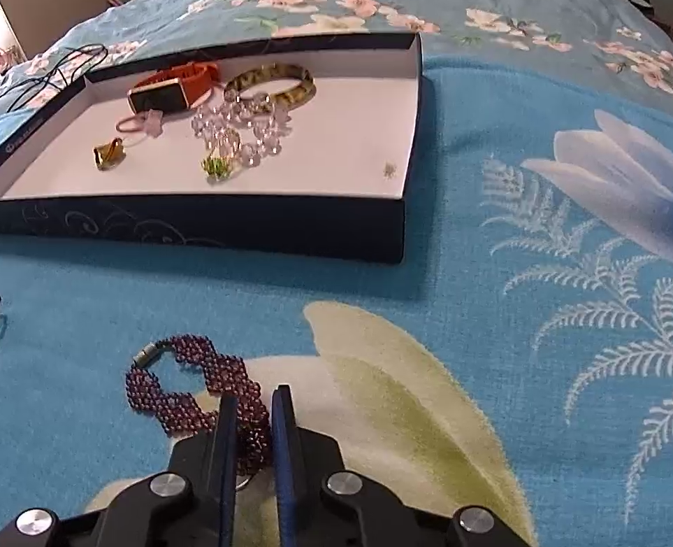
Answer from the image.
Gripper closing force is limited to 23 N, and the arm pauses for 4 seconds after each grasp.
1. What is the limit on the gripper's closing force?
The gripper's closing force is limited to 23 N.
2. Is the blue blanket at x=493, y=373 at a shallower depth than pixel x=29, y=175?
Yes.
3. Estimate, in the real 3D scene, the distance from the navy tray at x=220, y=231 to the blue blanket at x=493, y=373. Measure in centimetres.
11.8 cm.
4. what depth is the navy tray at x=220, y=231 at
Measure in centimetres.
17.2 cm.
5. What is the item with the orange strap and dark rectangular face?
A wristwatch or fitness band
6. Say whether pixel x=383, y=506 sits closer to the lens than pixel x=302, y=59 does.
Yes.
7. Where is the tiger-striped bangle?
In the shallow box
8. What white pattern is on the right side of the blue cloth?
Fern-like leaves
